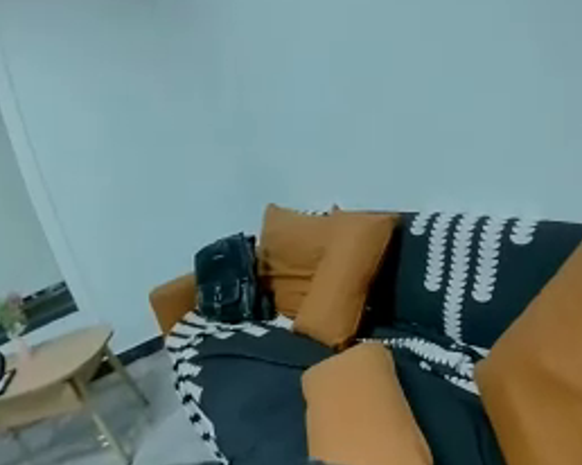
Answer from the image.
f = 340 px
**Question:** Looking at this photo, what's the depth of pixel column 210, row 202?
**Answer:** 1.931 m.

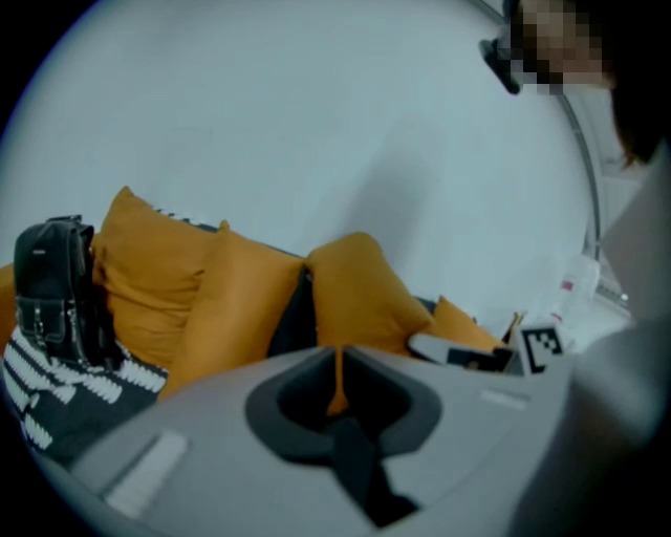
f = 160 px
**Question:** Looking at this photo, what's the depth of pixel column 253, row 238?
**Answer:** 0.403 m.

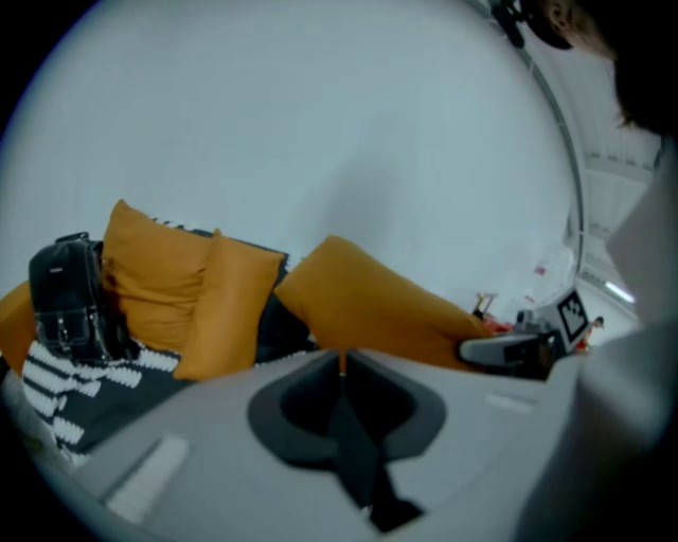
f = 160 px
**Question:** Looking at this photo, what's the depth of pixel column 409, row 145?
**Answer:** 0.447 m.

